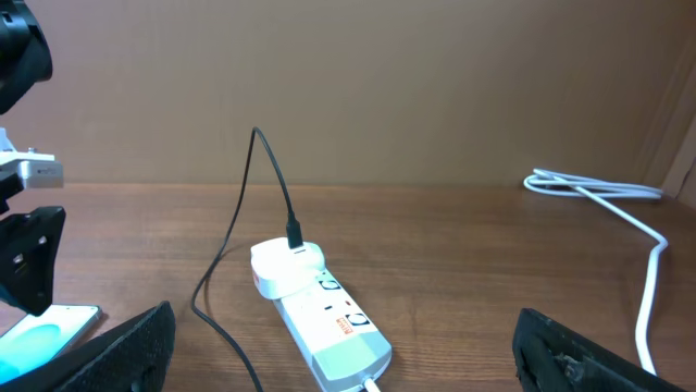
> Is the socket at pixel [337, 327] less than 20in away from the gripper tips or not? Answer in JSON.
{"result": true}
